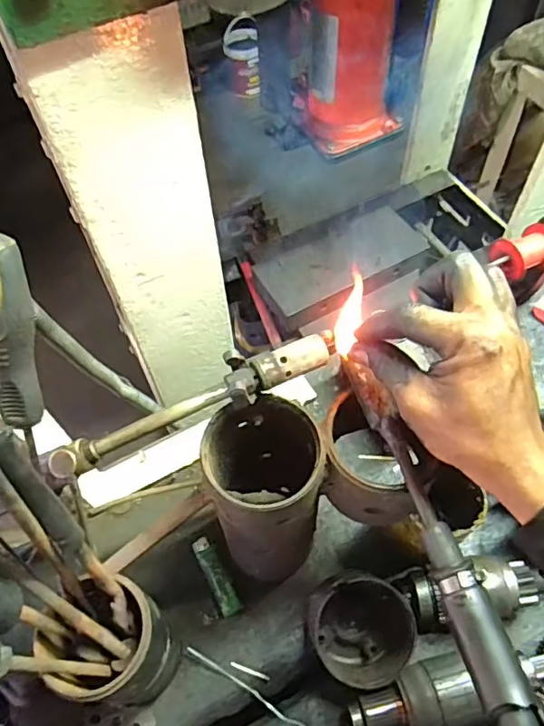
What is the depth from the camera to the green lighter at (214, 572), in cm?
55.9
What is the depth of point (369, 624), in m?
0.486
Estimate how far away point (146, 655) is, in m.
0.408
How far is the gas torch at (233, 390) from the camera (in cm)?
39.6
